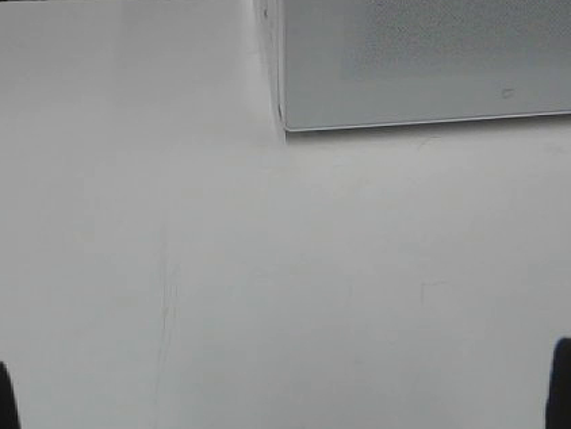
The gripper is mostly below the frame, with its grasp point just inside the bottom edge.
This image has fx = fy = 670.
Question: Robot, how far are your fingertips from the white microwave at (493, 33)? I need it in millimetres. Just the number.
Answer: 413

